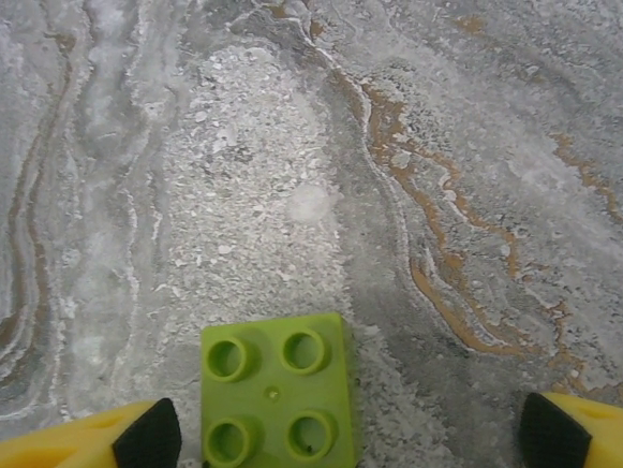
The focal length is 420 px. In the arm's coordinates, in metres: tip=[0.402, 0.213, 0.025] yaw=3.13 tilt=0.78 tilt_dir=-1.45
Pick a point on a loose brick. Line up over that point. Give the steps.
Loose brick: pixel (277, 394)
Where the gripper would land: (349, 416)
Offset right in the picture ~ -0.013 m
Offset up in the picture ~ 0.005 m
Picture right, in the arm's axes = (cos(yaw), sin(yaw)) = (cos(3.13), sin(3.13)) = (-1.000, 0.012)
Picture up, in the arm's axes = (-sin(yaw), cos(yaw)) = (-0.012, -1.000)
Move = offset right * picture right + offset up * picture up = -0.013 * (-1.000, 0.012) + 0.005 * (-0.012, -1.000) = (0.013, -0.005) m
New position = tip + move = (0.402, 0.213) + (0.013, -0.005) = (0.415, 0.208) m
Distance to move = sqrt(0.013**2 + (-0.005)**2) = 0.014 m
Lined up before moving (within 0.02 m)? 0.014 < 0.02, so yes
